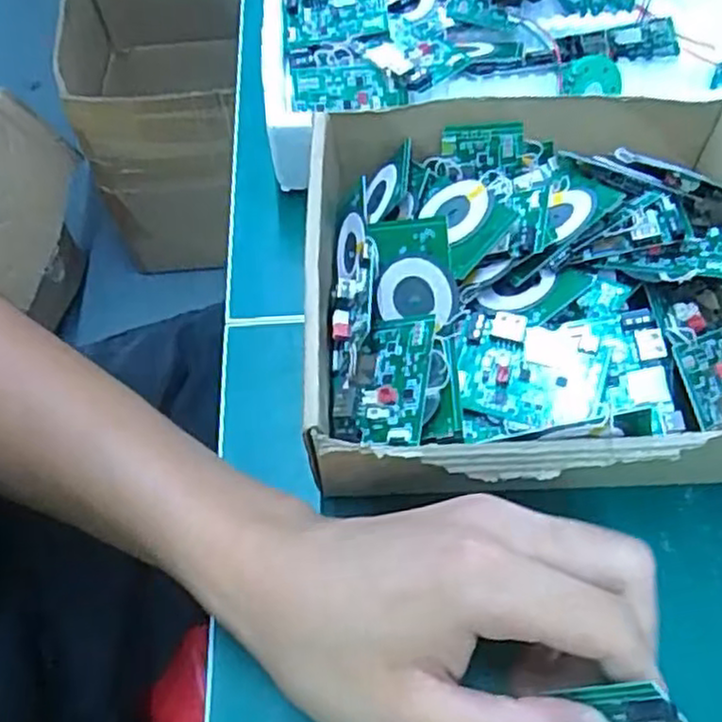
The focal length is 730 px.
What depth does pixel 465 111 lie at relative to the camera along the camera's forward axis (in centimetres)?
35.9

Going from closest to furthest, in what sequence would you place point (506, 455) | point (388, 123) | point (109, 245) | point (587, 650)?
point (587, 650), point (506, 455), point (388, 123), point (109, 245)

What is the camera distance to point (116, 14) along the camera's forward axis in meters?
1.24

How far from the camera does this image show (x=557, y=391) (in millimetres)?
293

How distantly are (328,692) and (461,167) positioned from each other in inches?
9.94

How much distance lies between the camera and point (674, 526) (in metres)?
0.31

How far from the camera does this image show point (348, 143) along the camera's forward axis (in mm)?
374

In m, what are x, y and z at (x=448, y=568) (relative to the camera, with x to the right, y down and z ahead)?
(0.026, 0.061, 0.213)

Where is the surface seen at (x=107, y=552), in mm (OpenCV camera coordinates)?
(-154, 117, 456)

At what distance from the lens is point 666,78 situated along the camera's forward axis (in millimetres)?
410

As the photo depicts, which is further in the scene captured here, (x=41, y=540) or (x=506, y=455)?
(x=41, y=540)

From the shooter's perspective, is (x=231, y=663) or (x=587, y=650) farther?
(x=231, y=663)

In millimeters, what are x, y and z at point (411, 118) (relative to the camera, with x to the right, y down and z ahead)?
(26, -120, 358)

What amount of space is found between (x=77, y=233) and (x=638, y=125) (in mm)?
1050

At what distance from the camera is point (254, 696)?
28.4 centimetres

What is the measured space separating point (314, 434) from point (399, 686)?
0.299 feet

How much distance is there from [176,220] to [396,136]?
0.87 metres

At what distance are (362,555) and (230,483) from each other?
0.08 meters

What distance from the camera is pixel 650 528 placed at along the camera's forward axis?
30.9cm

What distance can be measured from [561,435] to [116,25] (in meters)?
1.26

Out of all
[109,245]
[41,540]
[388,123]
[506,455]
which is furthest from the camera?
[109,245]

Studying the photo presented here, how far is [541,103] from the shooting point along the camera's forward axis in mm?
359

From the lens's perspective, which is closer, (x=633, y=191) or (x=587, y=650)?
(x=587, y=650)
